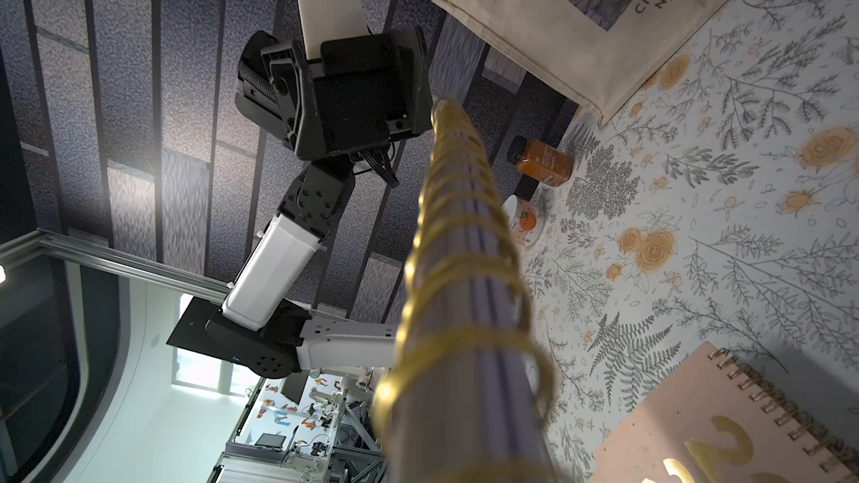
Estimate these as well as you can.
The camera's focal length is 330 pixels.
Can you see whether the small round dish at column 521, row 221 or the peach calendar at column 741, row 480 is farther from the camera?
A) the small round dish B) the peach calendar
A)
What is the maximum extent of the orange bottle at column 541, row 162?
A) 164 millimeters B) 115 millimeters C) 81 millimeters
B)
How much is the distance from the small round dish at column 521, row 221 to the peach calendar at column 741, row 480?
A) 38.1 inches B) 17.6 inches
B)
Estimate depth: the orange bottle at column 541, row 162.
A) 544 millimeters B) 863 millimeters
A)
